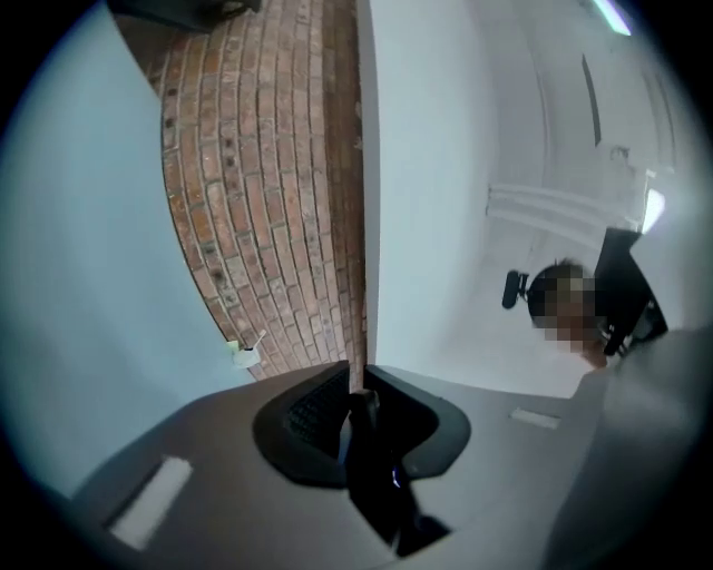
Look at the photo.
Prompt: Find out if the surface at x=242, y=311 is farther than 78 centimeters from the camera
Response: nope

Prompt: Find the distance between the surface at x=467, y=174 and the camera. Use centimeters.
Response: It's about 89.2 centimeters away.

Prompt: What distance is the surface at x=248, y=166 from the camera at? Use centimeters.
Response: It's roughly 41.0 centimeters from the lens.

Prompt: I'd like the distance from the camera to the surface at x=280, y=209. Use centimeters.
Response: Looks like 52.6 centimeters.

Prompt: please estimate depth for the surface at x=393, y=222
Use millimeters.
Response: The depth is 662 millimeters.

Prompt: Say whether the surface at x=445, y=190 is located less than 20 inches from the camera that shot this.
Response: nope

